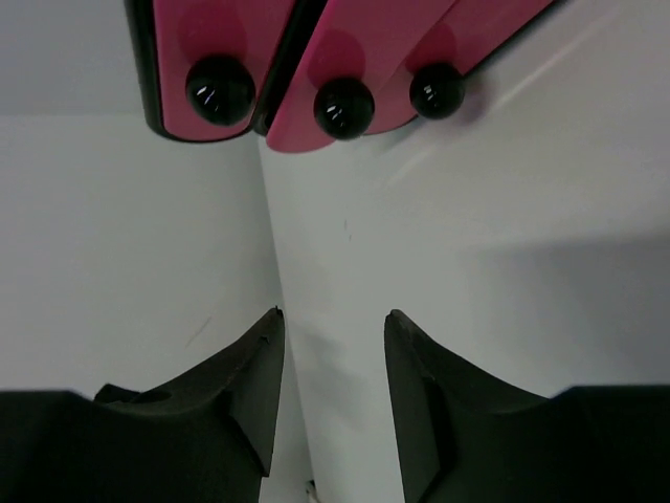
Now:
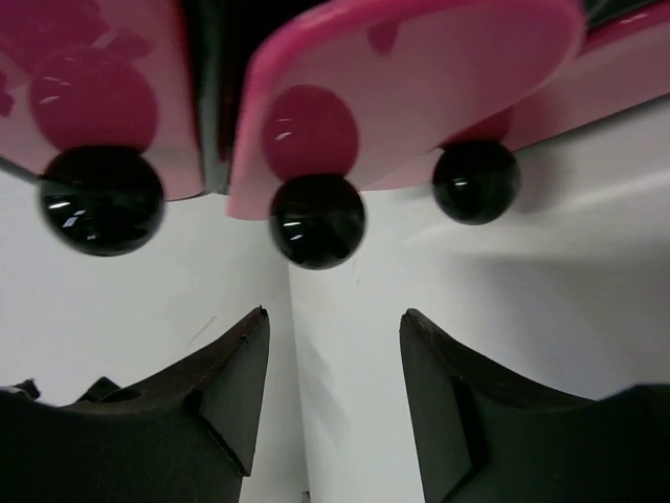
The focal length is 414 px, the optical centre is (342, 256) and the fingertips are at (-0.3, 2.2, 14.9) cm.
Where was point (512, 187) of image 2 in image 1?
[460, 92]
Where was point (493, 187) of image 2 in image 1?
[448, 92]
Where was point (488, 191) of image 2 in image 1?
[445, 95]
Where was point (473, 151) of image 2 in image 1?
[433, 70]
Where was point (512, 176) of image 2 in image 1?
[459, 85]
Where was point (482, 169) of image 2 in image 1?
[440, 81]
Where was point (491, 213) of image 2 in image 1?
[449, 110]
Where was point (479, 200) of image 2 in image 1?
[441, 102]
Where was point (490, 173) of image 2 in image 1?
[446, 82]
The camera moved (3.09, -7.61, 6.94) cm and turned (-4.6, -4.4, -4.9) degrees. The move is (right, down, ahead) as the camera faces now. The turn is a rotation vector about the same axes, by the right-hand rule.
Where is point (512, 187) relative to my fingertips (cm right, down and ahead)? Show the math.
Match in image 1: (460, 92)
Lens distortion: small
Corrected for the turn = (460, 92) rotated by (4.6, 4.4, 4.9) degrees = (516, 60)
Parallax in y = 60 − 187 = -127 px
Pixels from centre = 60 − 256 = -196 px
Depth = (focal length × move down − pixels from centre × move ahead) / parallax = (414 × (-7.61) − (-196) × 6.94) / (-127) = (-3150.54 − (-1360.24)) / (-127) = -1790.3 / (-127) = 14.1 cm
Right of the camera = (x − centre x) × depth / focal length = (512 − 342) × 14.1 / 414 = 5.8 cm
Down from the camera = (y − centre y) × depth / focal length = (187 − 256) × 14.1 / 414 = -2.4 cm
From the fingertips = (right, down, depth) − fingertips = (5.8, -2.4, 14.1) − (-0.3, 2.2, 14.9) = (6.1, -4.6, -0.8) cm
Is that point where the fingertips would close? no
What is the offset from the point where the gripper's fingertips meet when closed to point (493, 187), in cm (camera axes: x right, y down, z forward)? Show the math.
Match in image 1: (448, 92)
Lens distortion: small
Corrected for the turn = (448, 92) rotated by (4.6, 4.4, 4.9) degrees = (503, 59)
Parallax in y = 59 − 187 = -128 px
Pixels from centre = 59 − 256 = -197 px
Depth = (focal length × move down − pixels from centre × move ahead) / parallax = (414 × (-7.61) − (-197) × 6.94) / (-128) = (-3150.54 − (-1367.18)) / (-128) = -1783.36 / (-128) = 13.9 cm
Right of the camera = (x − centre x) × depth / focal length = (493 − 342) × 13.9 / 414 = 5.1 cm
Down from the camera = (y − centre y) × depth / focal length = (187 − 256) × 13.9 / 414 = -2.3 cm
From the fingertips = (right, down, depth) − fingertips = (5.1, -2.3, 13.9) − (-0.3, 2.2, 14.9) = (5.4, -4.5, -1.0) cm
Is that point where the fingertips would close? no
